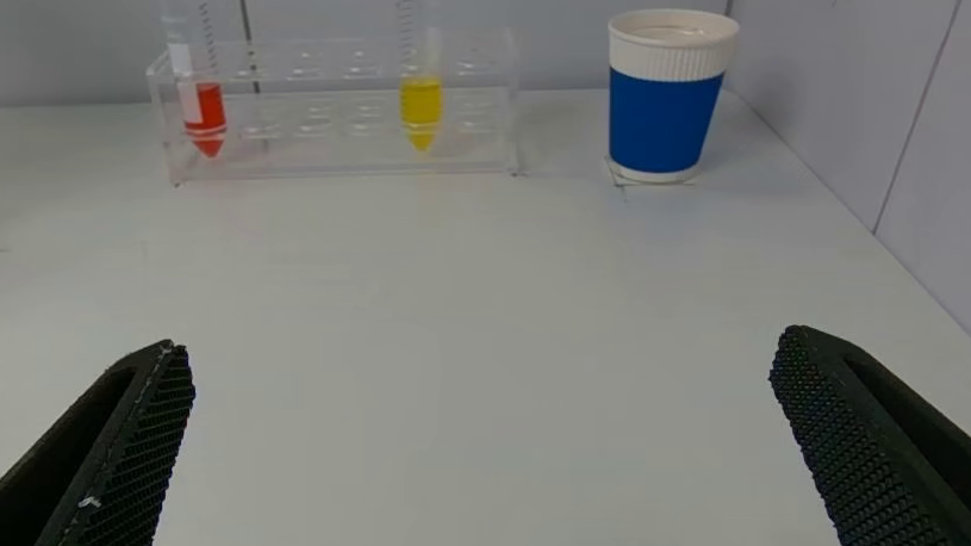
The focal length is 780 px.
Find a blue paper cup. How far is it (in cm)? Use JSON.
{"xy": [668, 44], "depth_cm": 44.0}
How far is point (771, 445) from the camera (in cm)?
30.9
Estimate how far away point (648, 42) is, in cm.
44.4
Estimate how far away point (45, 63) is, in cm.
65.8
